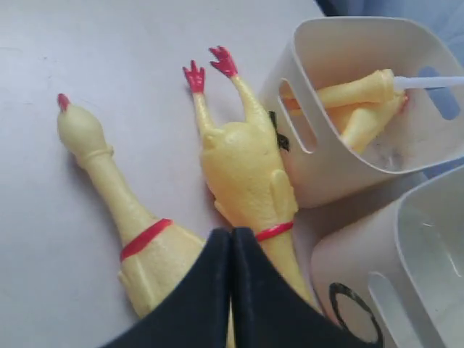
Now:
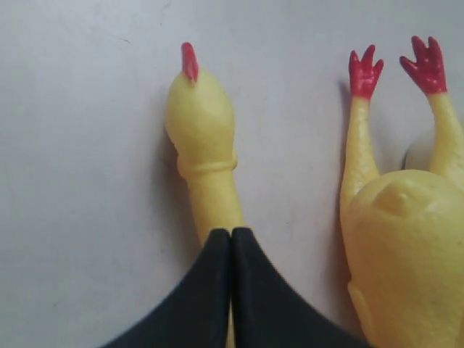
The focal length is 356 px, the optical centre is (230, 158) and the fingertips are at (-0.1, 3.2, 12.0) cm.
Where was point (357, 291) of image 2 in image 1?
[218, 203]
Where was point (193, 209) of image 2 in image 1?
[92, 182]
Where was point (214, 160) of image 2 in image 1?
[93, 150]
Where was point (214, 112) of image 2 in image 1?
[82, 123]
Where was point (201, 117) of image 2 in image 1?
[75, 129]
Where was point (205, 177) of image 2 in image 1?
[91, 161]
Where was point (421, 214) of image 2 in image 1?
[222, 143]
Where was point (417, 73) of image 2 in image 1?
[220, 68]
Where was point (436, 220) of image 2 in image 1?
[230, 143]
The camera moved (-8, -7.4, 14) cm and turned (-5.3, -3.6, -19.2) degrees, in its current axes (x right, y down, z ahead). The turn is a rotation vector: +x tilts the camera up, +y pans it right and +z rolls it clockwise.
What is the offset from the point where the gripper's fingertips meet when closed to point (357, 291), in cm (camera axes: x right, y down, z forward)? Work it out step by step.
Same point in image 1: (218, 203)
Lens distortion: small
Without the rotation = (218, 203) rotated by (5.3, 3.6, 19.2) degrees = (231, 168)
Parallax in x = 231 - 357 = -126 px
Pixels from centre = 231 - 230 = 1 px
Depth = (focal length * move right - pixels from centre * move ahead) / parallax = (356 * (-8) - 1 * 14) / (-126) = (-2848 - 14) / (-126) = -2862 / (-126) = 22.7 cm
Right of the camera = (x - centre x) * depth / focal length = (357 - 230) * 22.7 / 356 = 8.1 cm
Down from the camera = (y - centre y) * depth / focal length = (291 - 158) * 22.7 / 356 = 8.5 cm
Offset = (right, down, depth) - fingertips = (8.1, 8.5, 22.7) - (-0.1, 3.2, 12.0) = (8.2, 5.3, 10.7) cm
Is that point where the fingertips would close? no
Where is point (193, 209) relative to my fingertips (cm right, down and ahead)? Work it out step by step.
Same point in image 1: (92, 182)
Lens distortion: small
Without the rotation = (92, 182) rotated by (5.3, 3.6, 19.2) degrees = (122, 107)
Parallax in y = 107 - 209 = -102 px
Pixels from centre = 107 - 158 = -51 px
Depth = (focal length * move down - pixels from centre * move ahead) / parallax = (356 * (-7.4) - (-51) * 14) / (-102) = (-2634.4 - (-714)) / (-102) = -1920.4 / (-102) = 18.8 cm
Right of the camera = (x - centre x) * depth / focal length = (193 - 230) * 18.8 / 356 = -2.0 cm
Down from the camera = (y - centre y) * depth / focal length = (209 - 158) * 18.8 / 356 = 2.7 cm
Offset = (right, down, depth) - fingertips = (-2.0, 2.7, 18.8) - (-0.1, 3.2, 12.0) = (-1.9, -0.5, 6.8) cm
Is that point where the fingertips would close? no
